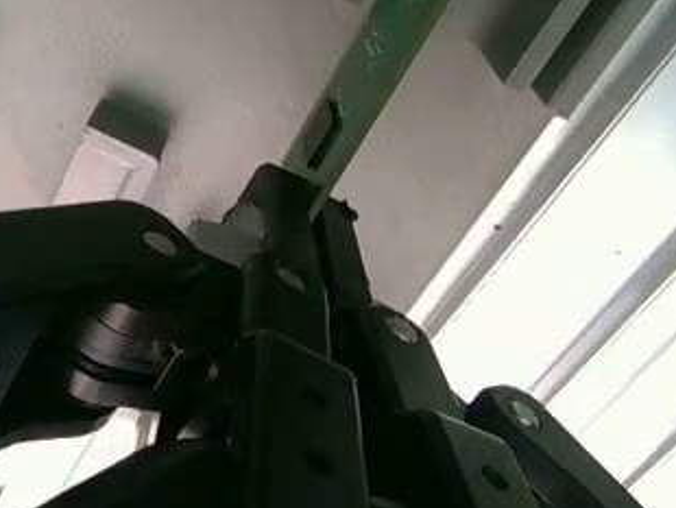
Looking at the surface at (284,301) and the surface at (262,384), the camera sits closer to the surface at (262,384).
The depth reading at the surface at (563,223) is 21.6 cm.
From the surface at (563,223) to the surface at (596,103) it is 3.0 cm.
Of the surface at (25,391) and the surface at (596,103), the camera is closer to the surface at (25,391).
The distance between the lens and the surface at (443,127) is 19.3 cm.
